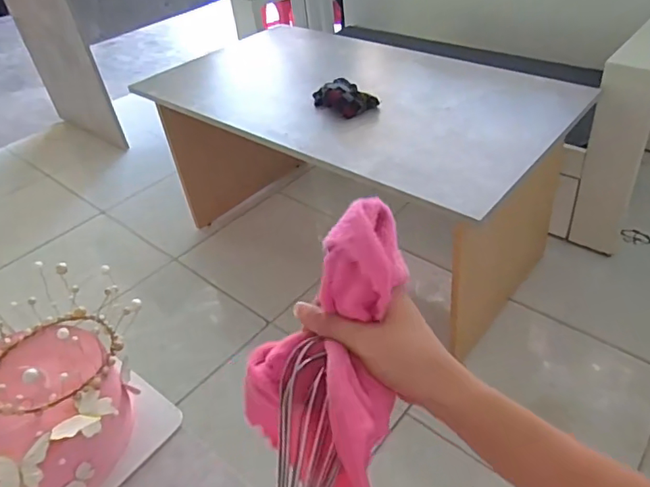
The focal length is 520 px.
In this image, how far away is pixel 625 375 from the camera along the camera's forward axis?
1090mm

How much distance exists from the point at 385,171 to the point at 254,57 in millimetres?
716

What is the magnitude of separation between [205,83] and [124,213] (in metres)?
0.575

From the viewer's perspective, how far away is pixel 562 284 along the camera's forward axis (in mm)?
1347

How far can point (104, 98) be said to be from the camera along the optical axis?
1.923 metres

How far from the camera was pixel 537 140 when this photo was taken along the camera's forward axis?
914mm

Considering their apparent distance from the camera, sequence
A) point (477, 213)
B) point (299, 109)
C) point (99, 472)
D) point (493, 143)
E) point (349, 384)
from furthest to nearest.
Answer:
point (299, 109) > point (493, 143) > point (477, 213) > point (99, 472) > point (349, 384)

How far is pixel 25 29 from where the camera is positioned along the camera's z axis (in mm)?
2072

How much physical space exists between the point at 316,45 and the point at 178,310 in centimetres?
80.6

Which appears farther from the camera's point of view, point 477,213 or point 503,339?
point 503,339

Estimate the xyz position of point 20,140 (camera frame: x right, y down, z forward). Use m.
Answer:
(-1.219, -0.421, 2.172)

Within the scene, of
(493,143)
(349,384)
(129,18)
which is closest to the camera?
(349,384)

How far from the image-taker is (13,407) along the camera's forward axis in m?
0.507

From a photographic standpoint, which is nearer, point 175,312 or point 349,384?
point 349,384

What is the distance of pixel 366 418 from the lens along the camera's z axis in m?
0.308

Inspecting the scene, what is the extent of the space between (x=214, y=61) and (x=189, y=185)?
36.0 centimetres

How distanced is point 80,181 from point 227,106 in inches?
37.07

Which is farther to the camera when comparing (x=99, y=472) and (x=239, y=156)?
(x=239, y=156)

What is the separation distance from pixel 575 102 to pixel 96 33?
169.0 centimetres

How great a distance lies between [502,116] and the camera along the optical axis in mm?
1022

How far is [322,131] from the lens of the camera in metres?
1.047

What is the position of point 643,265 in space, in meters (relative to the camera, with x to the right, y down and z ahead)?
(0.806, 0.054, 1.271)

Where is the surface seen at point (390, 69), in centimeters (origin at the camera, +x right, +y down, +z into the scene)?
(16.1, -42.7, 123.2)
